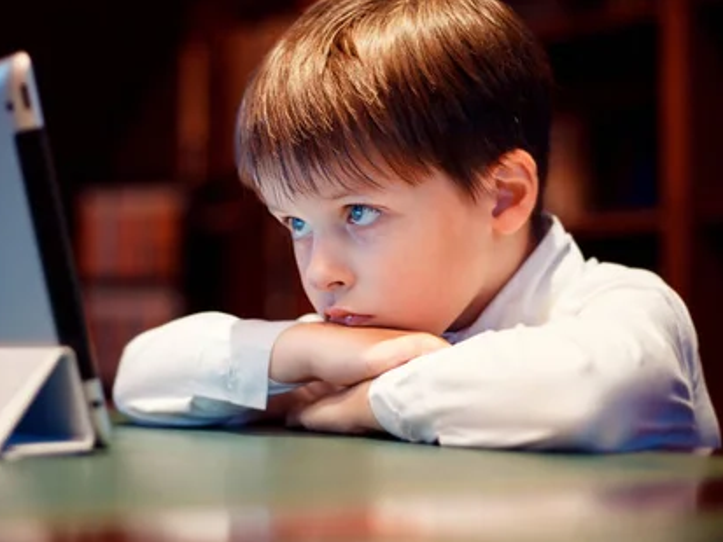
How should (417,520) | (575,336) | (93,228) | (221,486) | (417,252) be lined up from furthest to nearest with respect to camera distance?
(93,228) > (417,252) > (575,336) > (221,486) > (417,520)

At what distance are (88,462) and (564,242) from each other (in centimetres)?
65

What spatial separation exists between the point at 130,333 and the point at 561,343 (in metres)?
3.19

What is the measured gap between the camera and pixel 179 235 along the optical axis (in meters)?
3.95

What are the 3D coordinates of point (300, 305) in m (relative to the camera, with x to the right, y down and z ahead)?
(-0.19, 0.10, 3.22)

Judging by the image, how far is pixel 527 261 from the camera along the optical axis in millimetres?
1153

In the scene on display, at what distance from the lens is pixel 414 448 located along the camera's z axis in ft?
2.77

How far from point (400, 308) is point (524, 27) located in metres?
0.34

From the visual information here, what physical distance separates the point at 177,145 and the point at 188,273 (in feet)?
2.15

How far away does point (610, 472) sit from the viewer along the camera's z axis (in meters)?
0.70

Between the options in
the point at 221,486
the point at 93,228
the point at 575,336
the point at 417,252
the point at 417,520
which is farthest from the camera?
the point at 93,228

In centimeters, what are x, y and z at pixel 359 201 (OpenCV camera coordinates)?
(0, -7, 101)

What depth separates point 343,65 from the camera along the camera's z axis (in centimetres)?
102

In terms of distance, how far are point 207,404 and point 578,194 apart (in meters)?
1.97

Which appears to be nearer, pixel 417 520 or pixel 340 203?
pixel 417 520

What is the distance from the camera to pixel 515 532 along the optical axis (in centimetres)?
50

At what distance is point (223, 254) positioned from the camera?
395 cm

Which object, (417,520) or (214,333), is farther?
(214,333)

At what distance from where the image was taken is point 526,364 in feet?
2.77

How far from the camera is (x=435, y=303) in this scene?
1.06 meters

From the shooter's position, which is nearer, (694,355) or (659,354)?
(659,354)

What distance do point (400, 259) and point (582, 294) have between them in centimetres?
20

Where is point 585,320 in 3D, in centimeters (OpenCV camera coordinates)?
(19, 4, 91)
